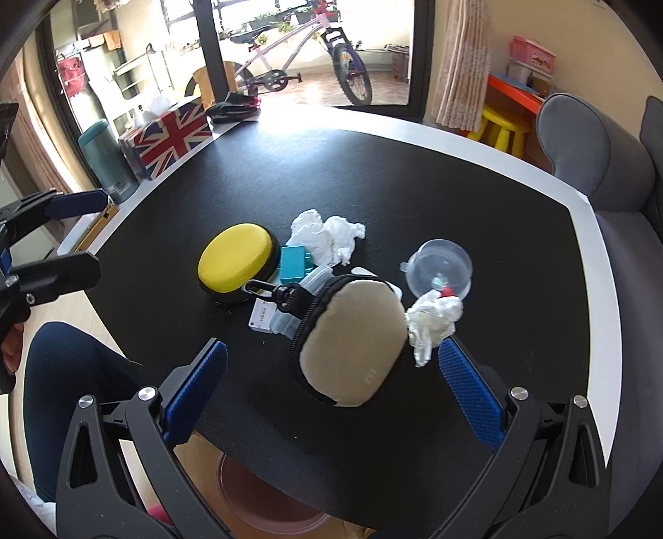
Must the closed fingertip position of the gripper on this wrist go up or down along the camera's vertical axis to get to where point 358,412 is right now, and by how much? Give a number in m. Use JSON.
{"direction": "down", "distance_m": 0.064}

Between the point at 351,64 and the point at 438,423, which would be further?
the point at 351,64

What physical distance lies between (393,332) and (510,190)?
0.291 m

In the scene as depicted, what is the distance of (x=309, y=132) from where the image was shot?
38.7 cm

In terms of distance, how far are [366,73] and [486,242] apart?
175.1 centimetres

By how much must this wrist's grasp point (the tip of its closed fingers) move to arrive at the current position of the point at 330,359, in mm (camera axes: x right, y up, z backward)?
(-1, -14, -6)

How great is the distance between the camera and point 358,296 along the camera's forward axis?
0.147 meters

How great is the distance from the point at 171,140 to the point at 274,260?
369 mm

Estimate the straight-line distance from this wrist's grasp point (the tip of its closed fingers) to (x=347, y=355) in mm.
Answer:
21

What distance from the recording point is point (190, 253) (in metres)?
0.251

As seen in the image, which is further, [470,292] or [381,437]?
[470,292]

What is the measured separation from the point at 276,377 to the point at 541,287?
0.881ft

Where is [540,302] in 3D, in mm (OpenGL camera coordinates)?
(209, -33, -189)

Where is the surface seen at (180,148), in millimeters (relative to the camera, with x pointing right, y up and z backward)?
(-285, 228, -381)

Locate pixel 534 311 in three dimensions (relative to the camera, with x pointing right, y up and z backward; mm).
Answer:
(196, -41, -185)

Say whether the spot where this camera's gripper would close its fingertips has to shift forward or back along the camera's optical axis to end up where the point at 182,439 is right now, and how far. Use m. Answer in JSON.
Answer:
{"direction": "back", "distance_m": 0.069}

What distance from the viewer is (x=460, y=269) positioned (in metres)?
0.190

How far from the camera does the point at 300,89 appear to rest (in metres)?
1.303

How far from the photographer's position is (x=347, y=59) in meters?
1.191

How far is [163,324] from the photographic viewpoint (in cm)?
20.3

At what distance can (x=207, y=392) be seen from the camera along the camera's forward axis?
0.283 ft

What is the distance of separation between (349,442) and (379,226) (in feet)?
0.650

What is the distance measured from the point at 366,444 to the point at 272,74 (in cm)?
167.0

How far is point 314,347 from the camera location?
0.429 feet

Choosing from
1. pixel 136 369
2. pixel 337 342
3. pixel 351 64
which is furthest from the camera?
pixel 351 64

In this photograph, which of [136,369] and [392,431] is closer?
[392,431]

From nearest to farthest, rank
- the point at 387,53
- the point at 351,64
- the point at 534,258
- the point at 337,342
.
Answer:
1. the point at 337,342
2. the point at 534,258
3. the point at 351,64
4. the point at 387,53
